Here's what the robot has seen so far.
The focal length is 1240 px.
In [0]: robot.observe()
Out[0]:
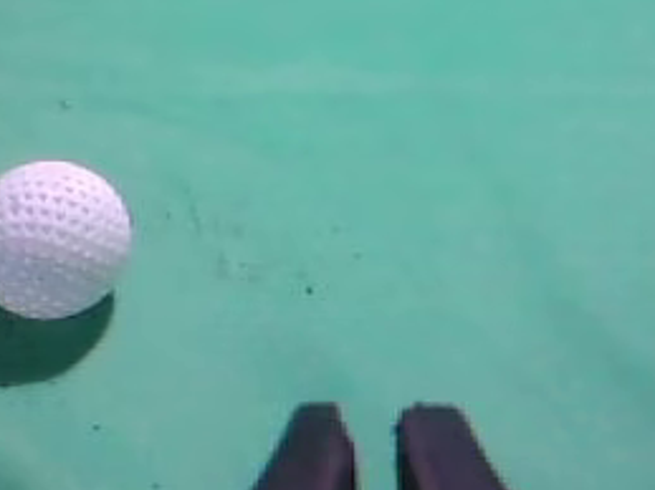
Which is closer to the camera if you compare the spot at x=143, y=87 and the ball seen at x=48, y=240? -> The ball seen at x=48, y=240.
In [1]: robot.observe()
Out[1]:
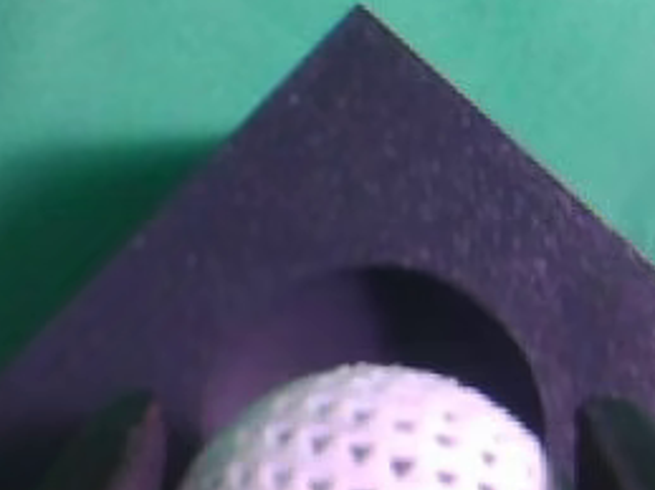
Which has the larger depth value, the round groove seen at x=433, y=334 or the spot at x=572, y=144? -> The spot at x=572, y=144.
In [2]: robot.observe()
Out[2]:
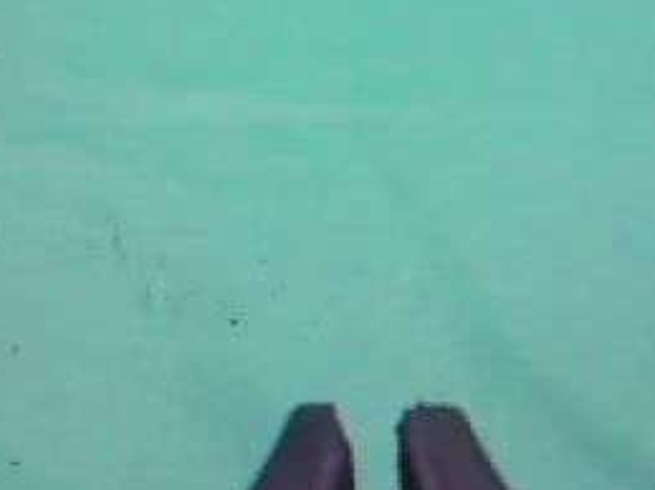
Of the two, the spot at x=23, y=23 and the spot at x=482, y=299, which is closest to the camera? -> The spot at x=482, y=299.
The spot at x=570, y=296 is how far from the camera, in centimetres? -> 32.2 cm.
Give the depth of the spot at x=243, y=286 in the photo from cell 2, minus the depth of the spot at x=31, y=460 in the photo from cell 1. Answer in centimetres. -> 16.7 cm.
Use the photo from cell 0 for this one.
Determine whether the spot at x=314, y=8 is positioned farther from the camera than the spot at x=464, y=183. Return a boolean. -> True
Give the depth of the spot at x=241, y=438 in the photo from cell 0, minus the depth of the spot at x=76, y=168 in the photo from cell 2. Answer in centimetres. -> -8.7 cm.
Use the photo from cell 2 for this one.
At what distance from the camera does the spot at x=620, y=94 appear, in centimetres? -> 38.6 cm.
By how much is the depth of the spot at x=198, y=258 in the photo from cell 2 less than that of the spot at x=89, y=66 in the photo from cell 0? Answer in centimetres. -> 6.6 cm.
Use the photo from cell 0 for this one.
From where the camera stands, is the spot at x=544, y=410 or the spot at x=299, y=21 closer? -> The spot at x=544, y=410.
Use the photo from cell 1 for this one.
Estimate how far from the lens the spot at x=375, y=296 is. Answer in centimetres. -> 16.6 cm.
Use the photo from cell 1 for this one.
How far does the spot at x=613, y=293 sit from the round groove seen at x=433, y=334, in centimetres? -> 2.4 cm.
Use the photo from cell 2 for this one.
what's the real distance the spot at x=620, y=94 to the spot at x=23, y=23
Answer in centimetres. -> 20.9 cm.
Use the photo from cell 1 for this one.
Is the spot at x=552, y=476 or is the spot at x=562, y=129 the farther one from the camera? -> The spot at x=562, y=129.
